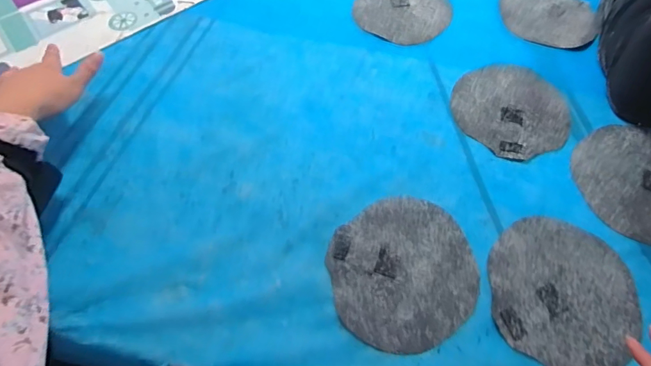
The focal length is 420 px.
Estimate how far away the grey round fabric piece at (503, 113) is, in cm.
55.0
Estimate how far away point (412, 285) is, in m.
0.424
